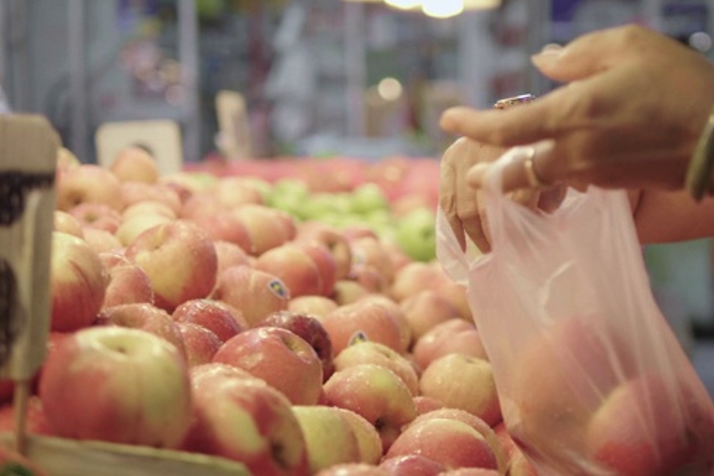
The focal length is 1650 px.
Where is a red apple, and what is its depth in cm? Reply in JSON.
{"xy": [117, 387], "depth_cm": 82.2}
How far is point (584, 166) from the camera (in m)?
0.858
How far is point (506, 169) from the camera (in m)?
0.910
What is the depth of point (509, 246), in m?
0.967
